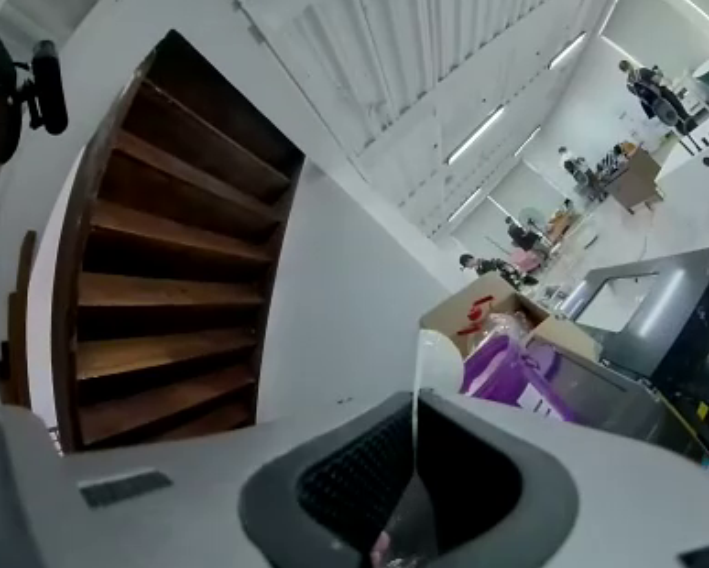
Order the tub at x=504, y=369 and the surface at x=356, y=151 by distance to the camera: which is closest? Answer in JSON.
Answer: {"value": "tub at x=504, y=369"}
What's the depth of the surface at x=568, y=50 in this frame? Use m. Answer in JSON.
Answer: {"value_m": 2.677}
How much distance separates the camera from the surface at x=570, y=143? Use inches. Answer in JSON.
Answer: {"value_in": 145.9}
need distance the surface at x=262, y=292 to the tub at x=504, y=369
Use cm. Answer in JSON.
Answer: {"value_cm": 181.4}
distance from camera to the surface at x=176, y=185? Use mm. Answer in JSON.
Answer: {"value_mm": 1147}
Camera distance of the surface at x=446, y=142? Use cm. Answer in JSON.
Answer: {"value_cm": 336.8}
